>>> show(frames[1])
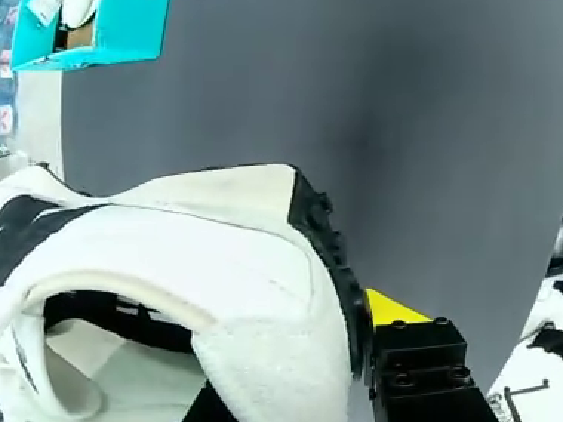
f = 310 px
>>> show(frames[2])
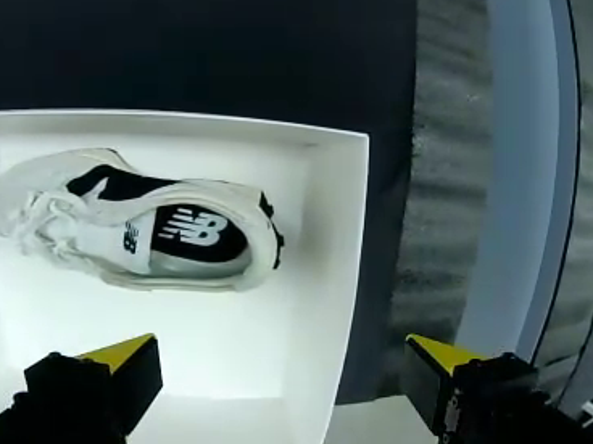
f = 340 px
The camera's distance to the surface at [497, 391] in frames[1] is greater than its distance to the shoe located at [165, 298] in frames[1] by 131.3 cm.
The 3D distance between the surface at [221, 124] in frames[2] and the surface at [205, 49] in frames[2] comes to 14.9 cm.
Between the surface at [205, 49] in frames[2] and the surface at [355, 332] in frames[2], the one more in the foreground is the surface at [205, 49] in frames[2].
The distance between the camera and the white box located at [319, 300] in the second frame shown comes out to 27.4 cm.
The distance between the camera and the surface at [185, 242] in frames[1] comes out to 8.2 cm.
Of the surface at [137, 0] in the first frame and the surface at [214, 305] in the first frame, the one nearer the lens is the surface at [214, 305] in the first frame.
